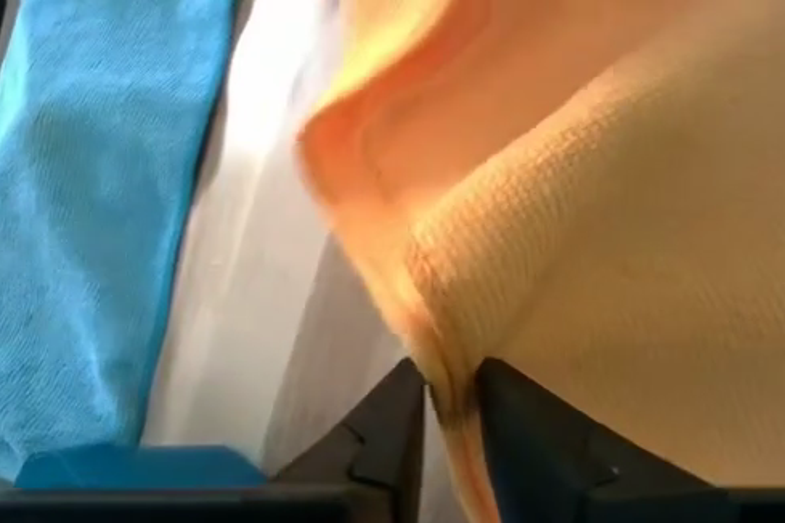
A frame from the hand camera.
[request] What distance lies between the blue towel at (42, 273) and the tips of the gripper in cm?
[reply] 22.1 centimetres
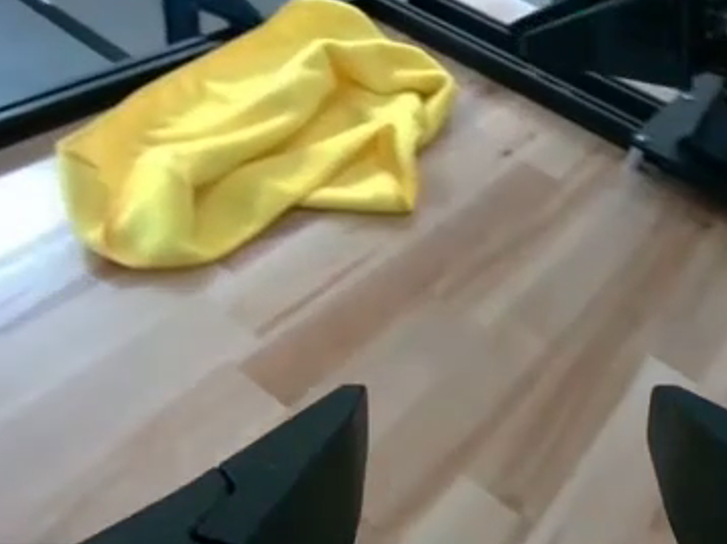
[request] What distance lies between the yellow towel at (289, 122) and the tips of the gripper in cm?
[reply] 40.0 centimetres
